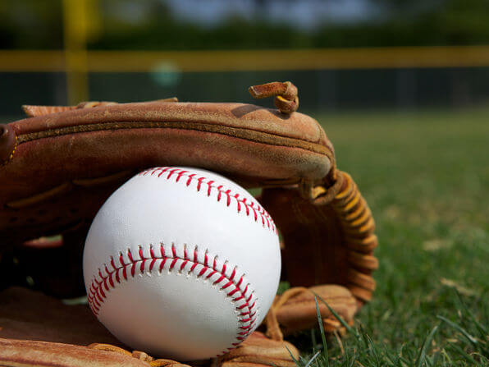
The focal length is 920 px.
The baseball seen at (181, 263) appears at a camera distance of 34 centimetres.
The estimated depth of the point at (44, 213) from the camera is 40 centimetres.
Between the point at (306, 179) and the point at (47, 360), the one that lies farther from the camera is the point at (306, 179).
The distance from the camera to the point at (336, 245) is 44 centimetres.
